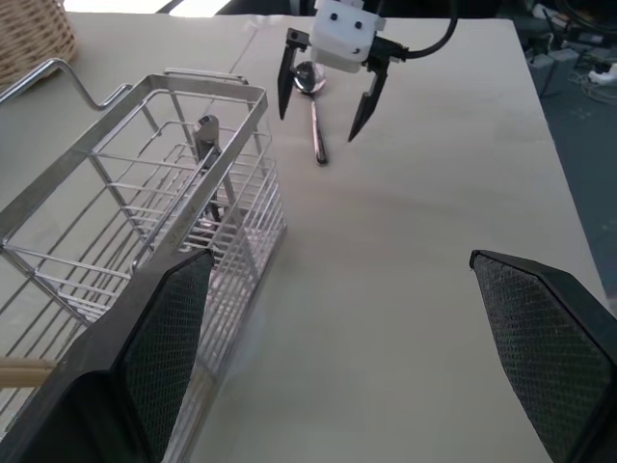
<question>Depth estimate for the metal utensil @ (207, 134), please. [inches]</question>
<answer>Approximately 7.1 in</answer>
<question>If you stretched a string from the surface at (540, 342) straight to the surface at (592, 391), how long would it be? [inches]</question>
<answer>Approximately 0.5 in</answer>
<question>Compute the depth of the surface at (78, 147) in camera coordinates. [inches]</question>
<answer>Approximately 8.1 in</answer>
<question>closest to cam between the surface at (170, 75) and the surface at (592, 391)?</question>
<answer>The surface at (592, 391)</answer>
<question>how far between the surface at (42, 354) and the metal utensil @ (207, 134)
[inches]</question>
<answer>Approximately 7.9 in</answer>
